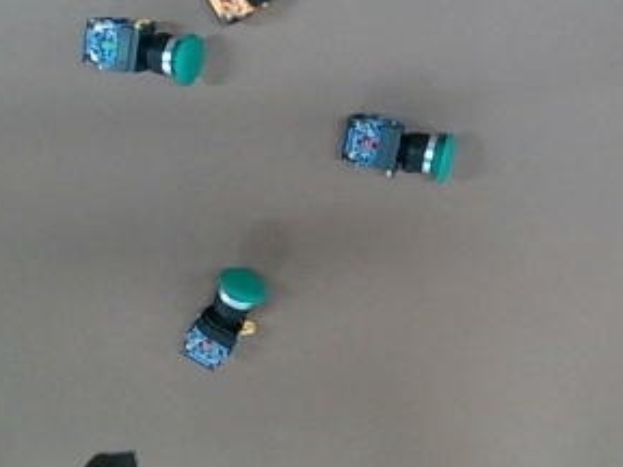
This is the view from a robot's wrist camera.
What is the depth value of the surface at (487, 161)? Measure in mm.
619

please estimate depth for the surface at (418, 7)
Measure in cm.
59.3

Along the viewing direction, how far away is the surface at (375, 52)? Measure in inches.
24.0

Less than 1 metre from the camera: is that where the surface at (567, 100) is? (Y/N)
Y

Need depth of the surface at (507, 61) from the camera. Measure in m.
0.593

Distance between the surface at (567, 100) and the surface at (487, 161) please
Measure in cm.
7.5

